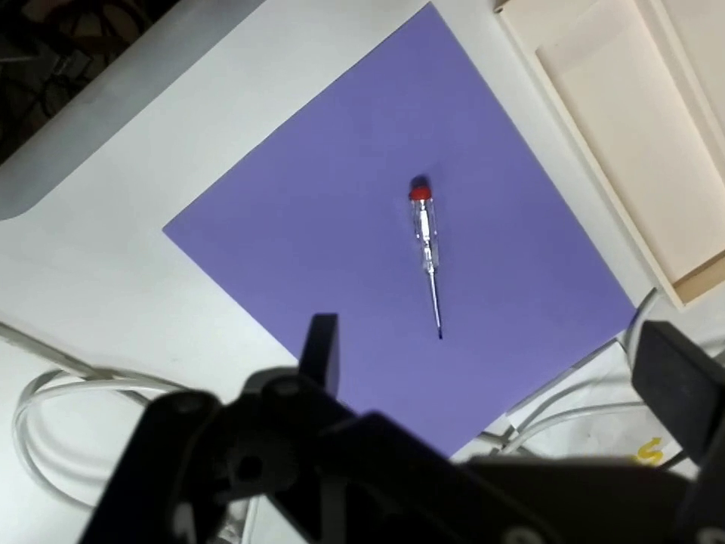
| range the screwdriver at [427, 230] to the purple mat at [346, 212] (inches) | 2.6 |
| the purple mat at [346, 212] farther than the spot at pixel [698, 507] by (inches) | 14.3 |
| spatial distance the spot at pixel [276, 115] to the spot at pixel [446, 81] (inches) | 5.0 |
| the screwdriver at [427, 230] distance from viewpoint (inches) | 17.2 |
| measured depth of the spot at pixel [42, 104] (inches) | 16.1 |
| the spot at pixel [446, 81] depth from viewpoint (inches) | 15.8 |
| viewer distance to the spot at pixel [113, 69] (inches) | 15.4 |
